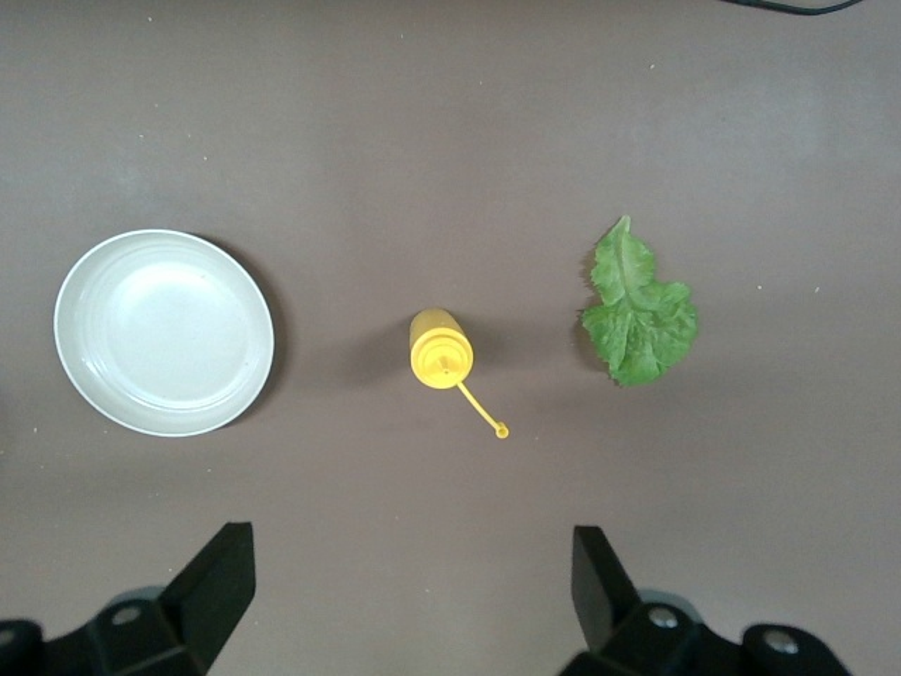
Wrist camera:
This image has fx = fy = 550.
A person stands in front of the camera, facing it. Which of their hands, right or left, is nearer to the leaf?
Answer: left
Would a person facing the camera need to reach to their right to get the leaf?
Answer: no
